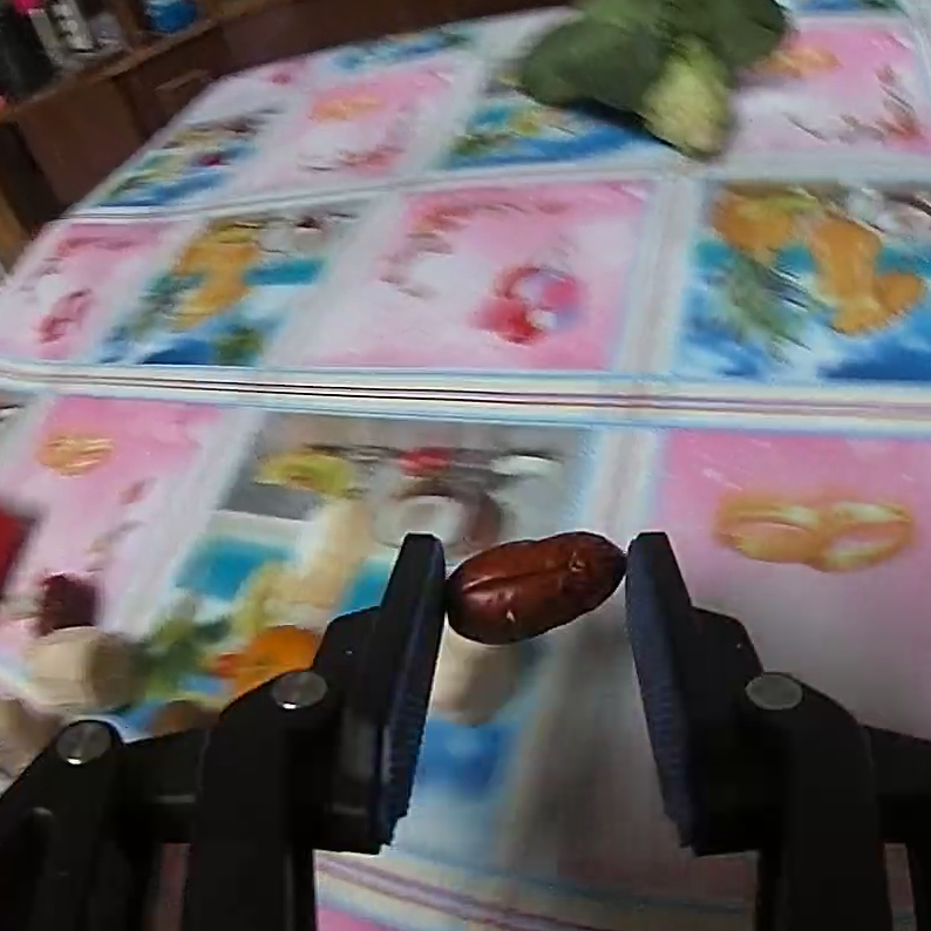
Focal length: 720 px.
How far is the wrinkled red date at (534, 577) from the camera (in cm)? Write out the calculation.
Real size ≈ 1.6 cm
Edges: (528, 540), (545, 632)
Size in pixels = √((545 - 528)² + (632 - 540)²) = 94 px
Distance = focal length · real size / size in pixels = 720 · 1.6 / 94 = 12.3 cm
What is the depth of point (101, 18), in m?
1.33
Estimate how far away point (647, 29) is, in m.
0.31
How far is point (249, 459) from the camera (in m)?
0.24
